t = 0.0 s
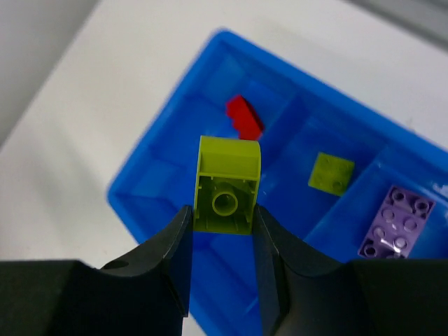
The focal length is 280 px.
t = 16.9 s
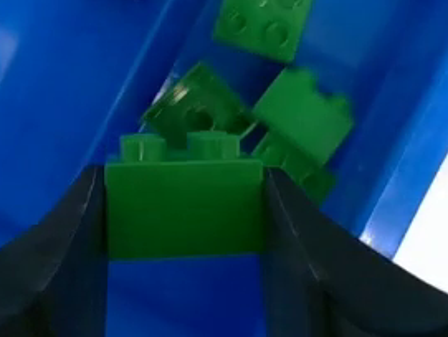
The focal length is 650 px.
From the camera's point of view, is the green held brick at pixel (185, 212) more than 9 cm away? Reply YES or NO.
YES
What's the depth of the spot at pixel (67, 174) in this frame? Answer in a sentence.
Relative to the camera, the spot at pixel (67, 174) sits at a depth of 26.4 cm.
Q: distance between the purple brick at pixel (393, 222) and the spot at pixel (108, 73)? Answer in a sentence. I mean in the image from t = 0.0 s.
The estimated distance from the spot at pixel (108, 73) to the purple brick at pixel (393, 222) is 43.1 cm.
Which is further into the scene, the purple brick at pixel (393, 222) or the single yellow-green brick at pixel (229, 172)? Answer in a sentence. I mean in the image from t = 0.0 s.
Between the purple brick at pixel (393, 222) and the single yellow-green brick at pixel (229, 172), the one lying at greater depth is the purple brick.
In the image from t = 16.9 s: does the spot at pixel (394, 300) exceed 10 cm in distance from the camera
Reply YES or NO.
NO
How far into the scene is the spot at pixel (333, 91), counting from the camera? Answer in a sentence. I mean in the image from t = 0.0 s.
Relative to the camera, the spot at pixel (333, 91) sits at a depth of 18.7 cm.
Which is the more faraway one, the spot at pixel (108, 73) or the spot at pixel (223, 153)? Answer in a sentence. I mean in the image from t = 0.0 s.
Looking at the spot at pixel (108, 73) and the spot at pixel (223, 153), the one further back is the spot at pixel (108, 73).
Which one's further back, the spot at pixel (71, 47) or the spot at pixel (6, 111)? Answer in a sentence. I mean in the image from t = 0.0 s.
Seen from the camera, of the spot at pixel (71, 47) and the spot at pixel (6, 111) the further one is the spot at pixel (6, 111).
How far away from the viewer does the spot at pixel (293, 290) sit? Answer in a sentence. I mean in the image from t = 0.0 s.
The estimated depth of the spot at pixel (293, 290) from the camera is 5.7 cm.
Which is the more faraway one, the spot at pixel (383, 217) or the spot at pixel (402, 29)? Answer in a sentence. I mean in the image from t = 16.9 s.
Out of the spot at pixel (383, 217) and the spot at pixel (402, 29), the one further from the camera is the spot at pixel (402, 29).
